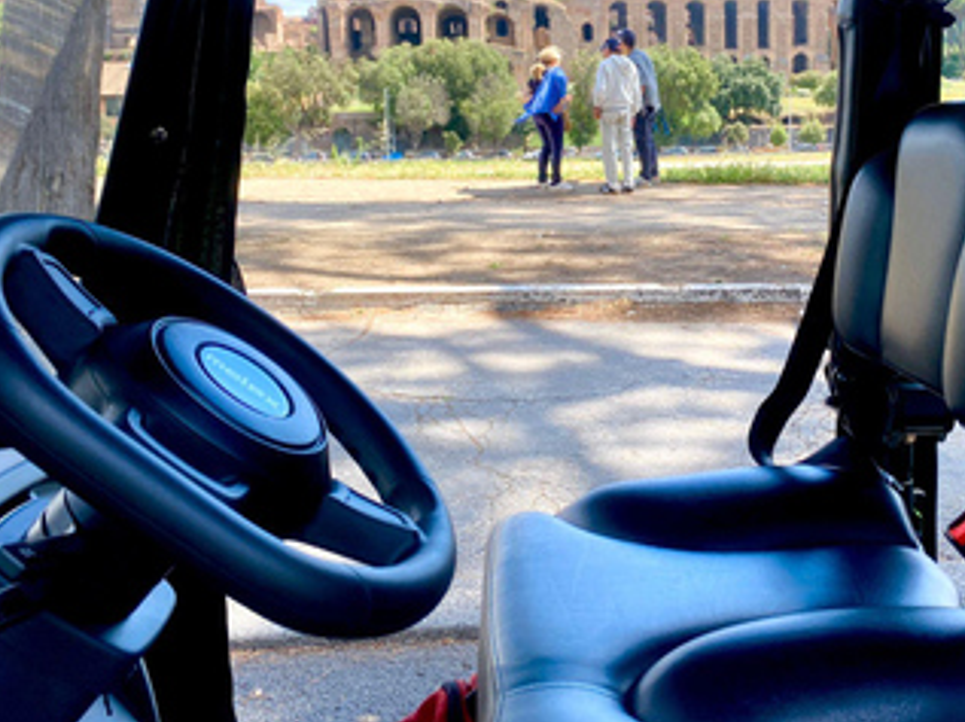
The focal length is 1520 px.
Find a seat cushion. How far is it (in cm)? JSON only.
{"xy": [753, 510], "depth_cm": 148.3}
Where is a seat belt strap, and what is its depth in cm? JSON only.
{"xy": [799, 361], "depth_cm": 173.2}
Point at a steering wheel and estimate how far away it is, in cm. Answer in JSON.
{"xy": [187, 421], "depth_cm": 94.3}
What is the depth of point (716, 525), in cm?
146.8
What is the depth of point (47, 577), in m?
0.918
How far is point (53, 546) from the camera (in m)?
0.925
